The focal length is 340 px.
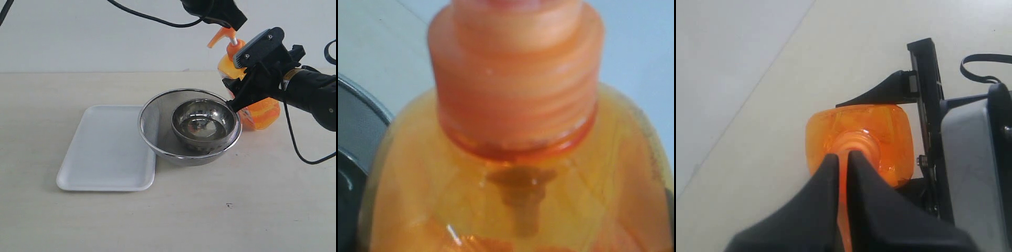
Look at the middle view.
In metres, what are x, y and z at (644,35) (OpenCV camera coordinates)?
(0.140, -0.092, 0.334)

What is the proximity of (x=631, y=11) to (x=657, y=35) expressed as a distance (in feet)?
0.11

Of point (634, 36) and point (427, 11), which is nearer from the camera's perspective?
point (634, 36)

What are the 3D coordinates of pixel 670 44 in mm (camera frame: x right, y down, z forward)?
(163, -81, 328)

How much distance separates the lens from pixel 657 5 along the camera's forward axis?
0.32m

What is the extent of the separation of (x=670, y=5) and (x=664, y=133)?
0.468 ft

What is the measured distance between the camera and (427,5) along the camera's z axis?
0.45 meters

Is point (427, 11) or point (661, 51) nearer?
point (661, 51)

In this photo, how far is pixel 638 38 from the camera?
0.34m

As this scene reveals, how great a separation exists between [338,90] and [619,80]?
27.8 cm

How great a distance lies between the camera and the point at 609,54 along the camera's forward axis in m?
0.36

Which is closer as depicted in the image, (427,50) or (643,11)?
(643,11)

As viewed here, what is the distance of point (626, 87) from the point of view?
14.63 inches

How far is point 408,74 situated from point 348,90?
14.5cm

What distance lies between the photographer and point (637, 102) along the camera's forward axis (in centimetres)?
37.6

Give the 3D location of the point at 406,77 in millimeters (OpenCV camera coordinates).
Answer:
(-106, -53, 365)

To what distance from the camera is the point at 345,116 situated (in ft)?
0.75

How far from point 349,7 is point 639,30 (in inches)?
12.87

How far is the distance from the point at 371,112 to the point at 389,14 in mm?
240

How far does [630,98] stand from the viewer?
0.38 meters

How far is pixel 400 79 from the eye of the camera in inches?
14.15
